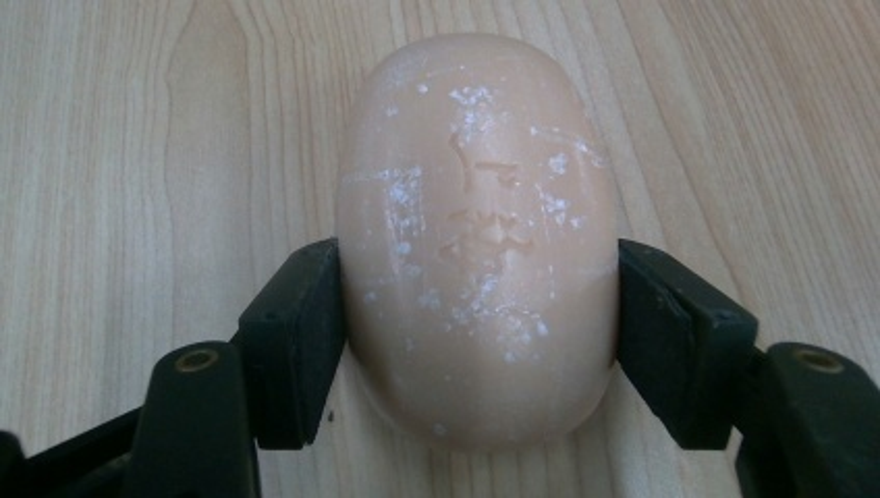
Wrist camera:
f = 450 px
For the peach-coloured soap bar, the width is 4.9 centimetres.
